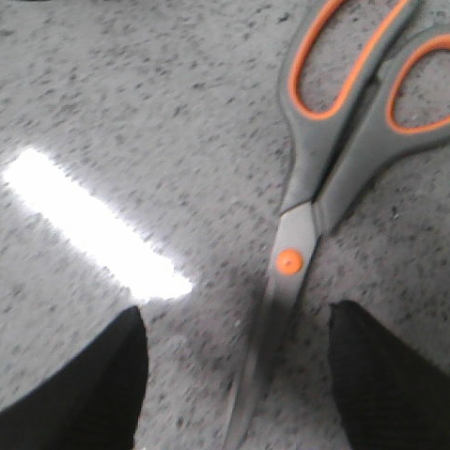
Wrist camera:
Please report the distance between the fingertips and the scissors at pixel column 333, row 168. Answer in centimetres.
9 cm away.
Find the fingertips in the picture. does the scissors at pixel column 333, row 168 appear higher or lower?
The scissors at pixel column 333, row 168 is higher in the picture.
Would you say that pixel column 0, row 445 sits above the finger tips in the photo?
No.
